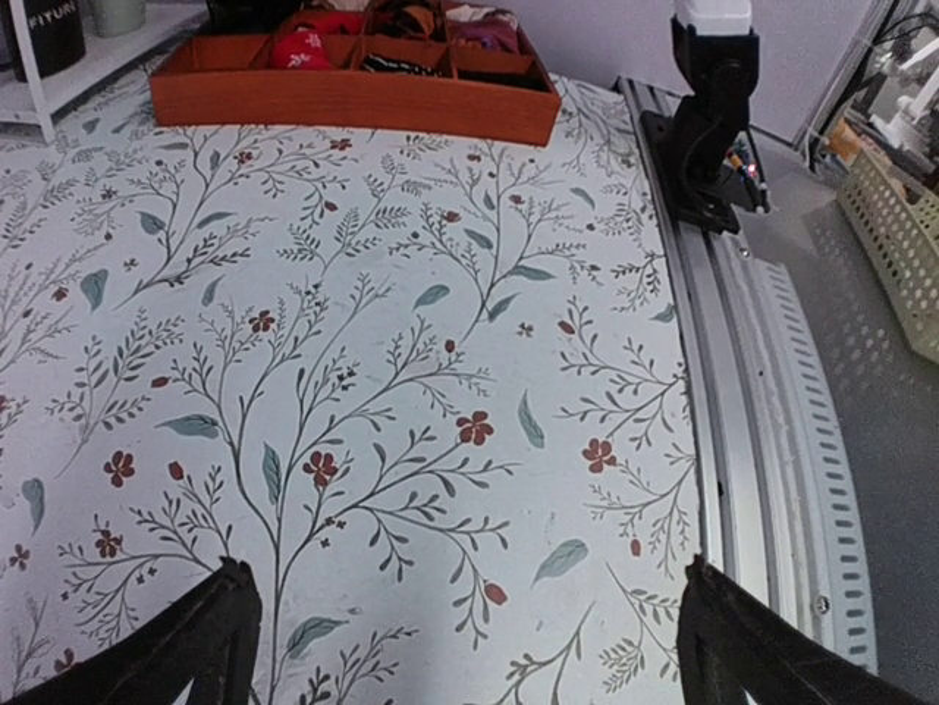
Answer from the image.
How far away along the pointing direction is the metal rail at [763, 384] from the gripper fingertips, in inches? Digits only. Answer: 7.2
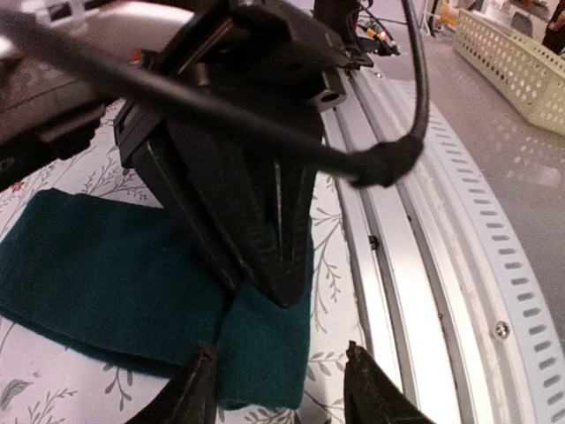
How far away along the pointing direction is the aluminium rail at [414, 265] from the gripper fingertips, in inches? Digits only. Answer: 2.4
